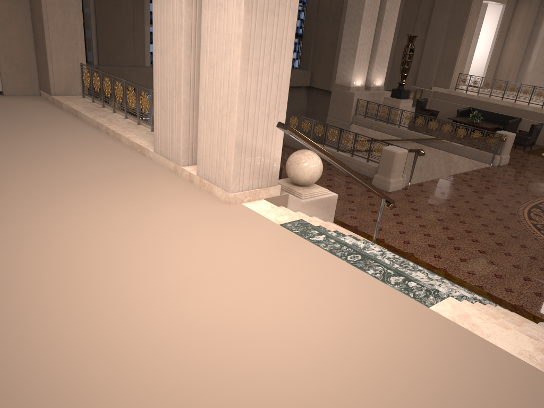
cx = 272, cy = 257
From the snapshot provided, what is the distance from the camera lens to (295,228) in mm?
4801

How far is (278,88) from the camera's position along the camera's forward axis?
4986 mm

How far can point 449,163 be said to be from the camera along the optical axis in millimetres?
13132

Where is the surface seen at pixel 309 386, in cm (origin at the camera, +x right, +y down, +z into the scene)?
(22, 76, 276)

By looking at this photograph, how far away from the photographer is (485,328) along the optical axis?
352 centimetres

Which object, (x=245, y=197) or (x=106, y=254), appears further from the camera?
(x=245, y=197)

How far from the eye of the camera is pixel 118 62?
54.5 feet

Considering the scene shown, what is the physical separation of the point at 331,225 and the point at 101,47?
13.8m

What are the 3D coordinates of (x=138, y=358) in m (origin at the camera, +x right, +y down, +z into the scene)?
(-0.80, 0.61, 2.82)

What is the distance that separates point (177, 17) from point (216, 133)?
1362 millimetres

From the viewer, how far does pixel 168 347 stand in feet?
9.64

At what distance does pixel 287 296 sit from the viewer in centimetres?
363

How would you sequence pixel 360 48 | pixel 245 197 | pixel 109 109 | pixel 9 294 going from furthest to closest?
pixel 360 48 → pixel 109 109 → pixel 245 197 → pixel 9 294

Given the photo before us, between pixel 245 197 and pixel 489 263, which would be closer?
pixel 245 197

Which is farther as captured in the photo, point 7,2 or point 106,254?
point 7,2

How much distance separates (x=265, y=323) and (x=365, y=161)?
25.5 ft

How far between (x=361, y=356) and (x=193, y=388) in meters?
1.11

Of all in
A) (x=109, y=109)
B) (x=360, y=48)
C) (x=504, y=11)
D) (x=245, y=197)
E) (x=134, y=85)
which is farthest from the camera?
(x=504, y=11)

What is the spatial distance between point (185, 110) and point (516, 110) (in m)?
14.2

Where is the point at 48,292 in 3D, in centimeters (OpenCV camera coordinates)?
(-159, 25, 333)

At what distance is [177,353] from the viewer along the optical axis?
2.90 meters

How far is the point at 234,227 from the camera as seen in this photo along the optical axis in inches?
184

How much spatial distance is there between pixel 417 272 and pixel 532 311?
6.58 feet
